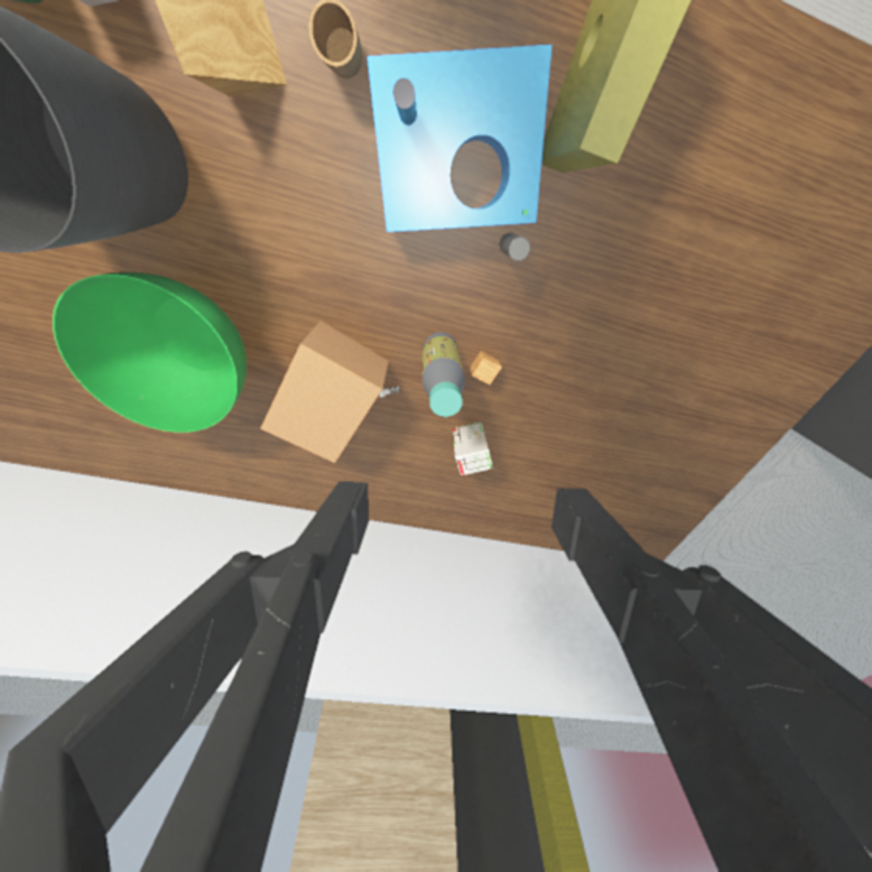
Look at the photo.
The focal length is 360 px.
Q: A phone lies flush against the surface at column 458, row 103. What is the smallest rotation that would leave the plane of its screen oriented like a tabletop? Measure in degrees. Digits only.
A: 0
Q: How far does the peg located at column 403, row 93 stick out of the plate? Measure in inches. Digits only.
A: 2.8
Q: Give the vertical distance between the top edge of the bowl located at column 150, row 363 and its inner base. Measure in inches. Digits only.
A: 3.4
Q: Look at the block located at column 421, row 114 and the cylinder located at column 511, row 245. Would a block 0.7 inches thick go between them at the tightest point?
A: No.
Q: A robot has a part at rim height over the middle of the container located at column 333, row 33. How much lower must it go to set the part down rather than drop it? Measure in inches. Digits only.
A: 1.7
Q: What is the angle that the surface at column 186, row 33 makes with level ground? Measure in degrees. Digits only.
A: 53
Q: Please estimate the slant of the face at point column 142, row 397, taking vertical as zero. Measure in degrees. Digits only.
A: 15
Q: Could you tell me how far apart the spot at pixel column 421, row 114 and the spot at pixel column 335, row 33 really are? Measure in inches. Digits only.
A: 3.9
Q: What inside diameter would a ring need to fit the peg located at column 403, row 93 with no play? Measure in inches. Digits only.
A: 0.6
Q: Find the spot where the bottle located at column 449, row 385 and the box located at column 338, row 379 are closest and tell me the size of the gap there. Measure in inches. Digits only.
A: 1.8
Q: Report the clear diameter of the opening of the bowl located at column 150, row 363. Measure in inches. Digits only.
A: 6.5
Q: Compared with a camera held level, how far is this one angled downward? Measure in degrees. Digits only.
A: 56
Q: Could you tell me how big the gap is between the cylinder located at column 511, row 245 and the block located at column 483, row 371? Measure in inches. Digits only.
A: 4.5
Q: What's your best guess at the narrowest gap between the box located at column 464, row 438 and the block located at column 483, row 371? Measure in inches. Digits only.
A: 2.8
